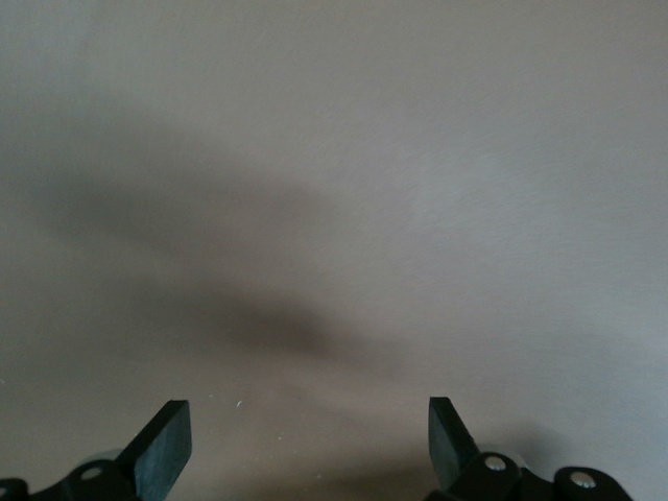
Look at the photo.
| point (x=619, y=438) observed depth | 24 cm |
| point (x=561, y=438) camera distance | 24 cm |
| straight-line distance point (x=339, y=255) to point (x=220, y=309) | 7 cm |
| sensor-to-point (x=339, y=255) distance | 21 cm |
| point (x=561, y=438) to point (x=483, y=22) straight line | 24 cm |
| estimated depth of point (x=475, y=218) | 22 cm |
